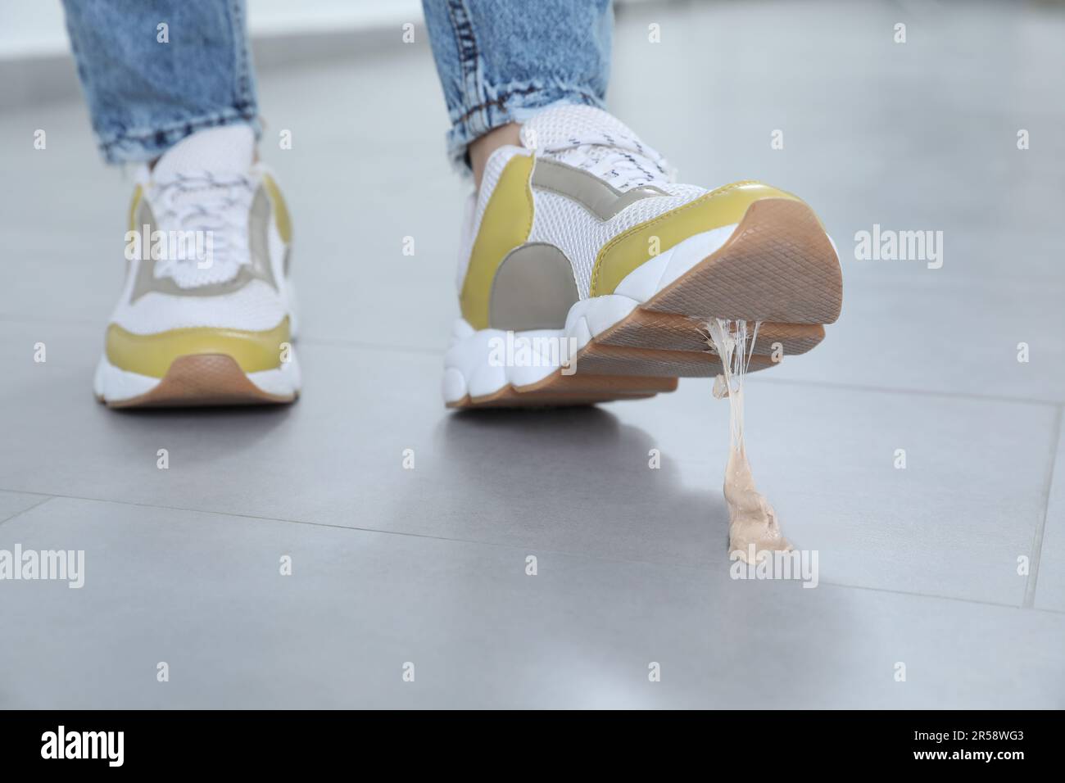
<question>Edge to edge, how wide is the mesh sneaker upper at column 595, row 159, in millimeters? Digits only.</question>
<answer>108</answer>
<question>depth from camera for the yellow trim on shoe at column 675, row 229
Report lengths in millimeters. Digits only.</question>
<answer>918</answer>
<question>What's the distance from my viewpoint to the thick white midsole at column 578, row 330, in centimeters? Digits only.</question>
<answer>97.2</answer>
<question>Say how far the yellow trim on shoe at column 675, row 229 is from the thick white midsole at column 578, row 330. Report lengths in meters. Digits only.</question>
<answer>0.086</answer>
